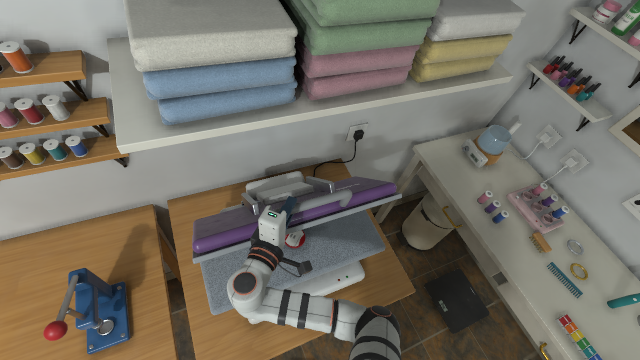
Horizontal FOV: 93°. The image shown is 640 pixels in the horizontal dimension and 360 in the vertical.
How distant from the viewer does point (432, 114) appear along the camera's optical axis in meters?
1.372

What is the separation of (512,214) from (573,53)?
0.707 meters

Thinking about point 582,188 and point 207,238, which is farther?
point 582,188

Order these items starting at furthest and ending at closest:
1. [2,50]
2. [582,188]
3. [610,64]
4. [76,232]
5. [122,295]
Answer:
[582,188], [610,64], [76,232], [122,295], [2,50]

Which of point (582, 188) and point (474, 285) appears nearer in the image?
point (582, 188)

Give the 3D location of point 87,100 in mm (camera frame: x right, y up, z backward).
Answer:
(-530, 181, -693)

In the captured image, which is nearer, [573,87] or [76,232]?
[76,232]

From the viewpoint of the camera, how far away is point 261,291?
1.837 feet

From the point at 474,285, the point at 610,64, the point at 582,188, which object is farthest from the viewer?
the point at 474,285

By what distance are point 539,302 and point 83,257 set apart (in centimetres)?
156.0

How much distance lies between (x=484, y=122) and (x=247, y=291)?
1.601m

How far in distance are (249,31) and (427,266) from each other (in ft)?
6.127

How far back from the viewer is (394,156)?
155.7 cm

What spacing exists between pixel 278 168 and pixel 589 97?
1260 millimetres

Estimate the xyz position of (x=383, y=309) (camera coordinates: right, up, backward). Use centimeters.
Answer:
(12.2, -25.0, -58.7)

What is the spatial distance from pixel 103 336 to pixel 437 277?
68.13 inches

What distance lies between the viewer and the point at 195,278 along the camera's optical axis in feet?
3.176

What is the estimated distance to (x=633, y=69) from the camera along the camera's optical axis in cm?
110.3

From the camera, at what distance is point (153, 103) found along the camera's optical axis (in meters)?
0.536

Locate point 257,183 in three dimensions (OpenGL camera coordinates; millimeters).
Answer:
(-207, -12, -1007)

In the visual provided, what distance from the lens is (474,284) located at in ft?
6.335

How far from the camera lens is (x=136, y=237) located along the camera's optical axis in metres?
1.012

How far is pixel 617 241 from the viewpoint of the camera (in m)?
1.274
